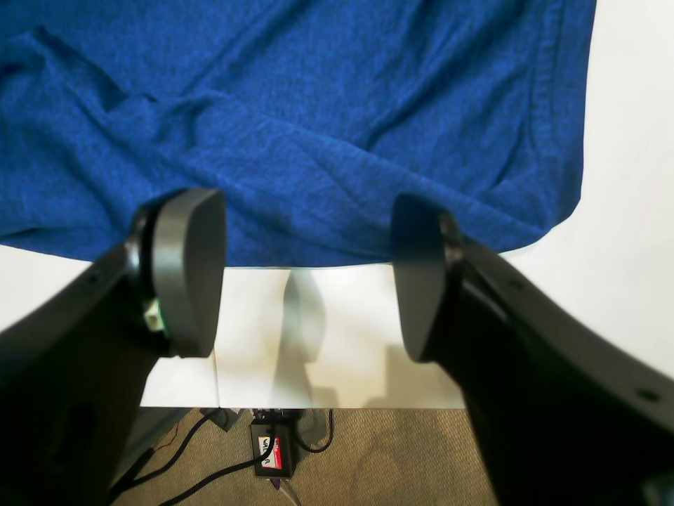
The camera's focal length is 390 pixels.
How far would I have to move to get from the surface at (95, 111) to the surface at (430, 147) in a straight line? roughly 170 millimeters
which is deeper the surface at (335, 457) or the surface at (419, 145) It would be the surface at (335, 457).
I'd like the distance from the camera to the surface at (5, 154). Its depth is about 196 millimeters.
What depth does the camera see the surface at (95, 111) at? 186 millimeters, roughly.
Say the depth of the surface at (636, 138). Roughly 185 millimeters from the viewpoint.
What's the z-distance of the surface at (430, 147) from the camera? I'd say 192 millimeters.
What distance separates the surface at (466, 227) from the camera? About 180 millimeters from the camera.
